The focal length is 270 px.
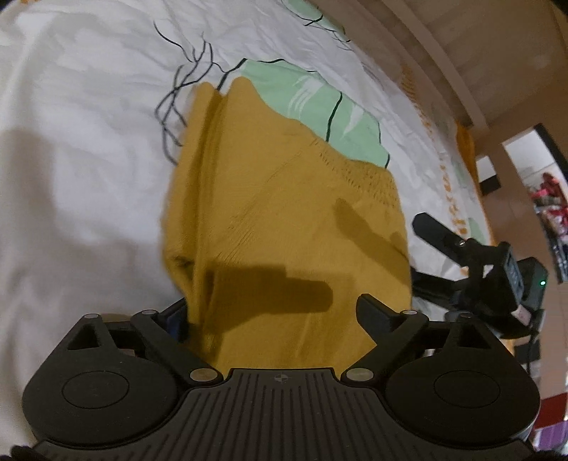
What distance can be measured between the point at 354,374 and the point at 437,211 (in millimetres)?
432

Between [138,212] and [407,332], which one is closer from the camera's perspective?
[407,332]

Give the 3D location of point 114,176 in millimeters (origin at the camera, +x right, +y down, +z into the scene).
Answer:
(-85, -32, 115)

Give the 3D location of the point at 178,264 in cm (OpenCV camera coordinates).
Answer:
(-4.8, 1.2, 11.9)

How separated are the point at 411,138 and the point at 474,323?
48.4 centimetres

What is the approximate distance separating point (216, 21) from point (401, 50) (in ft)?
2.73

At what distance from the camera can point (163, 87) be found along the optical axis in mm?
154

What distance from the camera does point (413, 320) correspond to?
8.7 centimetres

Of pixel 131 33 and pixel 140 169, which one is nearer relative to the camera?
pixel 140 169

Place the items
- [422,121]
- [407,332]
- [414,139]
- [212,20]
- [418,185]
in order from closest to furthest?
[407,332]
[212,20]
[418,185]
[414,139]
[422,121]

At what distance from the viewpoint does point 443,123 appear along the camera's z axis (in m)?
0.80

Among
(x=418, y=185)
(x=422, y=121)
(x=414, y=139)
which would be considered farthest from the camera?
(x=422, y=121)

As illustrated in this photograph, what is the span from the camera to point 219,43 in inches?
8.57

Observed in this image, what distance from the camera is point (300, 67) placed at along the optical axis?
0.30m

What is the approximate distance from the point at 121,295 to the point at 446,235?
18.0 cm

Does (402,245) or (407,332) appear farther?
(402,245)

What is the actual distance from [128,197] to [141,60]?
12.2 centimetres

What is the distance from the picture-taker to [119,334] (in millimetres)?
77

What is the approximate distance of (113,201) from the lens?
11.1 cm

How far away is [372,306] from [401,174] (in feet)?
0.95

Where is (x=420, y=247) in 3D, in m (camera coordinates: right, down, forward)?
(0.182, 0.013, 0.310)

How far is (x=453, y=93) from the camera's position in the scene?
83.7 cm

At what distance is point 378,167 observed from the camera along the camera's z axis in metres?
0.24
